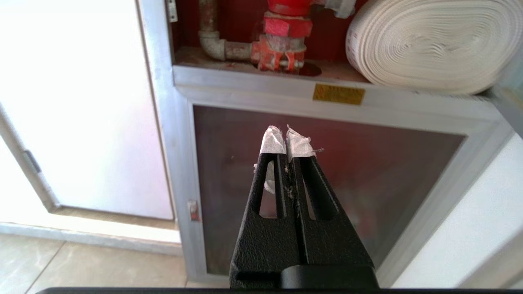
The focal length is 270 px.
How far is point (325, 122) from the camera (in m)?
0.506
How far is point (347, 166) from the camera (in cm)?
57.2
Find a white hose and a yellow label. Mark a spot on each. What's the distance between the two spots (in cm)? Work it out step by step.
White hose: at (431, 45), depth ~ 44.2 cm
Yellow label: at (329, 93), depth ~ 46.9 cm
Difference across the image ~ 18.3 cm
Depth difference = 46.9 - 44.2 = 2.7 cm
Straight-line distance = sqrt(difference across the image**2 + depth difference**2) = sqrt(18.3**2 + 2.7**2) = 18.5 cm
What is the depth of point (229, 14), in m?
0.528
